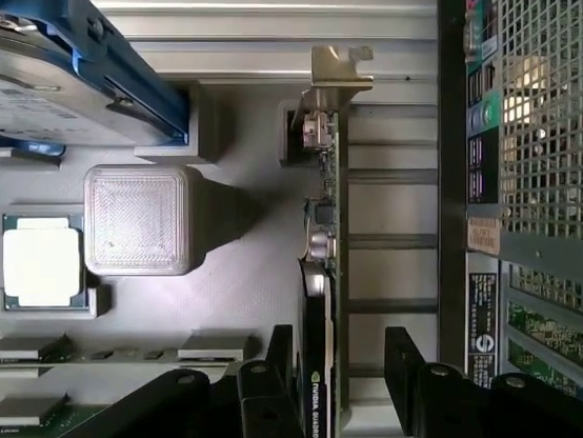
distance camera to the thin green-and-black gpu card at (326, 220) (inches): 6.8
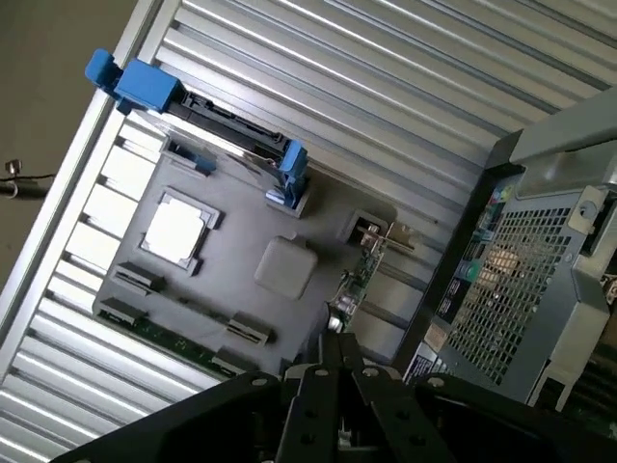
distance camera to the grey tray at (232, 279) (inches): 13.8
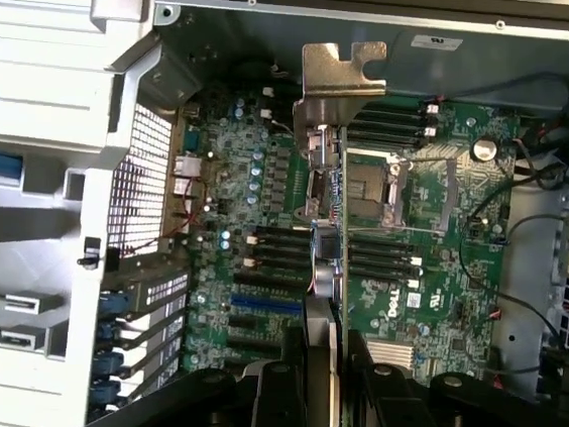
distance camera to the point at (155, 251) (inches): 13.2
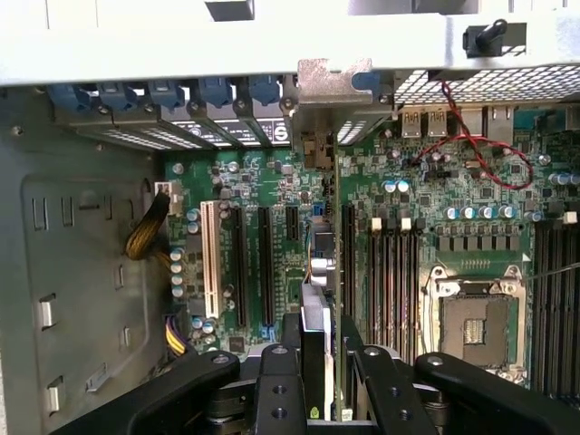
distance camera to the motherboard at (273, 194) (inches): 10.5
